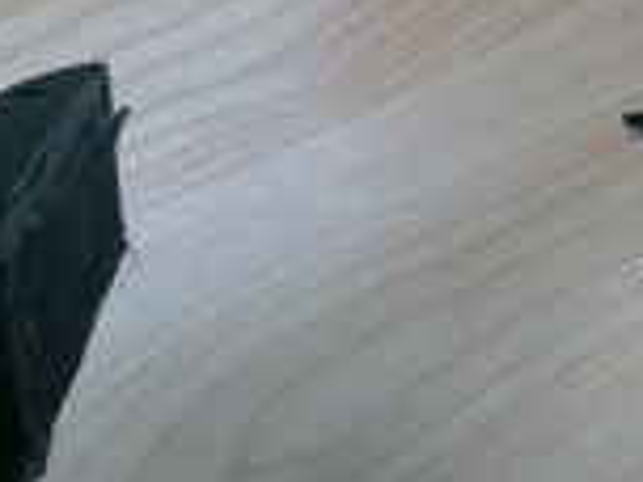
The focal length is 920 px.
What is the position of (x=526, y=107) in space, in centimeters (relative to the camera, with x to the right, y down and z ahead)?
(4.1, -2.7, 18.2)

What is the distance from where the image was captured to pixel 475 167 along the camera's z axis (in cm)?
17.4

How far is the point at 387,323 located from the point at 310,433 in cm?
2.3

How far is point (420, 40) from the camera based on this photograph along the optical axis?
7.41 inches

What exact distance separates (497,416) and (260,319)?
0.04 m

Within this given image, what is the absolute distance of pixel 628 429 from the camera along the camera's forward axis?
0.497ft

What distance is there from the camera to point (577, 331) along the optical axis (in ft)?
0.52

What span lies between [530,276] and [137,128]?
77 mm

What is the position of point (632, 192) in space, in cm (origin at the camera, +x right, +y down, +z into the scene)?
(5.9, -0.9, 17.4)

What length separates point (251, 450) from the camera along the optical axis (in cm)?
14.5

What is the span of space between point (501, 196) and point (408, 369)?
0.04 meters

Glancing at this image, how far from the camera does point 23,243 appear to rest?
0.262 feet

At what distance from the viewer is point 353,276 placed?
0.527 ft

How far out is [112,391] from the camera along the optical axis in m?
0.15

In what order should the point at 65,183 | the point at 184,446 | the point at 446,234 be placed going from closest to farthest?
the point at 65,183 < the point at 184,446 < the point at 446,234

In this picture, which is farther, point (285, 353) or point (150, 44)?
point (150, 44)

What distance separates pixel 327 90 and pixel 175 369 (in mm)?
63

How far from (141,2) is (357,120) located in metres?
0.05

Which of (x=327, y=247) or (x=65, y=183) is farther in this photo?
(x=327, y=247)

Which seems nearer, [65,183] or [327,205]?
[65,183]

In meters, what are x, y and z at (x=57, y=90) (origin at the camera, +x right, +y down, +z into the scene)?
(-0.028, -0.016, 0.097)

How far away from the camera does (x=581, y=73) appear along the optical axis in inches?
7.37

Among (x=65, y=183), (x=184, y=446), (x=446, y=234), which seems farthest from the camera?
(x=446, y=234)
